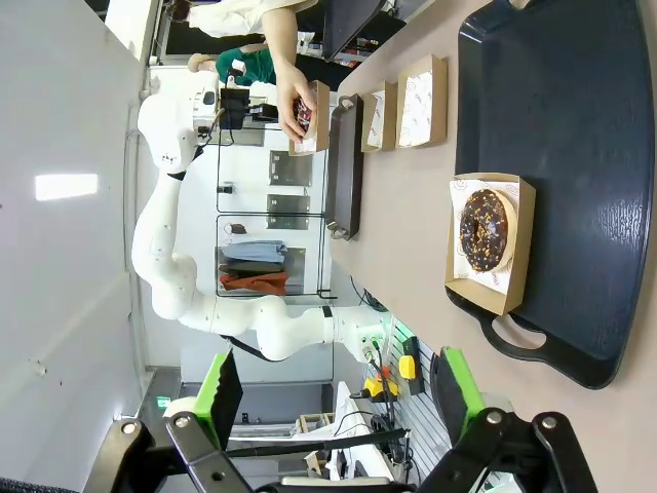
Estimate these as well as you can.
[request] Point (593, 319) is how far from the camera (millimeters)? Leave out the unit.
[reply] 269
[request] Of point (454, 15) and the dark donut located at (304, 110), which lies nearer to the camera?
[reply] point (454, 15)
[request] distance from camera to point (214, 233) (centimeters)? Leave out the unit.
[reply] 444.2
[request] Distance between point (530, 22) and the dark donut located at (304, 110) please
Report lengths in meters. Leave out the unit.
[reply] 0.470
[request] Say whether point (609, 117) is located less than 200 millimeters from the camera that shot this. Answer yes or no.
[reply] No
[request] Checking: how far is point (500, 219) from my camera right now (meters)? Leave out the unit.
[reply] 0.360
